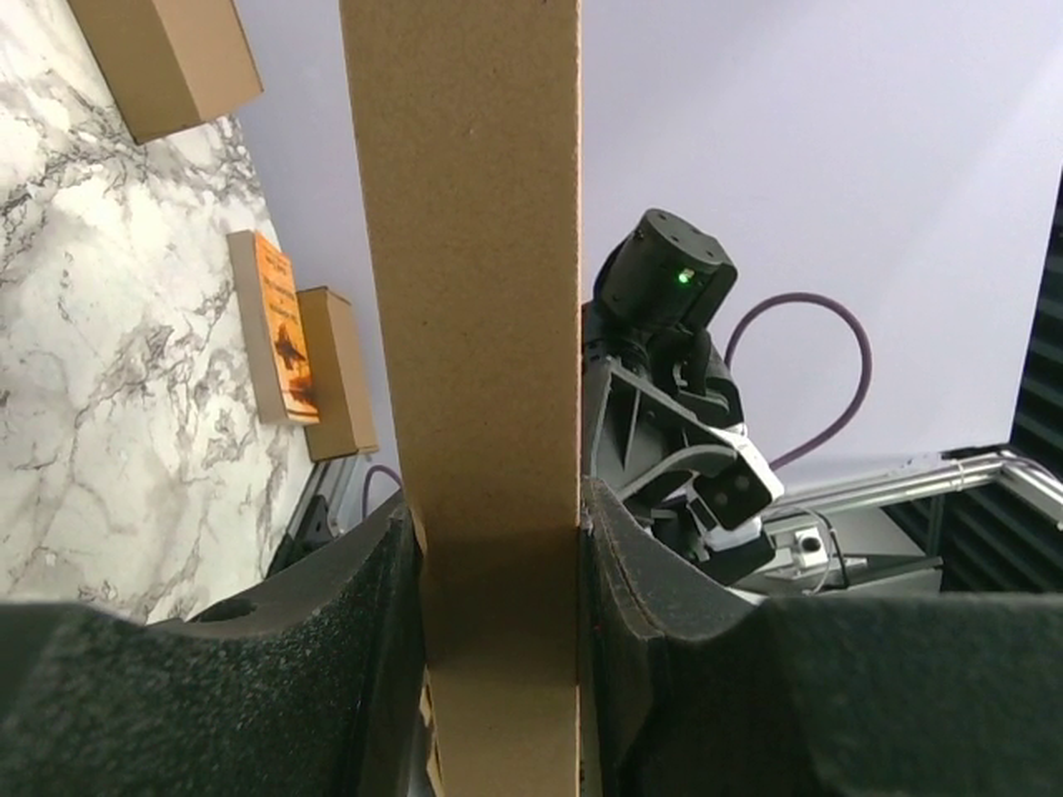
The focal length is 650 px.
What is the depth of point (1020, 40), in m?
0.717
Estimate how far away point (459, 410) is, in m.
0.105
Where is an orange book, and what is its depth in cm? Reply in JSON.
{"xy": [274, 341], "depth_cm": 59.5}
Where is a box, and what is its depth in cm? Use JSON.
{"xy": [344, 432], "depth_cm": 68.6}
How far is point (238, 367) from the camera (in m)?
0.555
